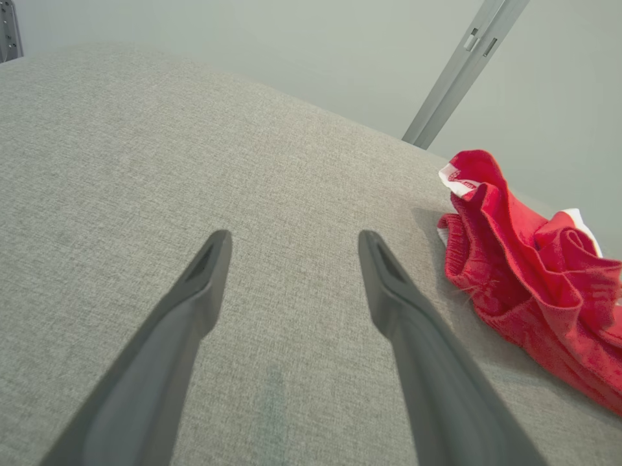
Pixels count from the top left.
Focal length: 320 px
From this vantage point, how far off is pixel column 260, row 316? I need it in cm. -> 17 cm
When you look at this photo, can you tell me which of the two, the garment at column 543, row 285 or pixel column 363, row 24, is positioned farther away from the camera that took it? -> pixel column 363, row 24
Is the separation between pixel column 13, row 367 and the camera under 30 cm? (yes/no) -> yes
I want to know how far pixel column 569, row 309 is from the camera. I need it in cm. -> 16 cm
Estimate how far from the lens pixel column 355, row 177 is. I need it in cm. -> 29 cm
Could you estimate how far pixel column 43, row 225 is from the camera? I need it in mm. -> 157 mm
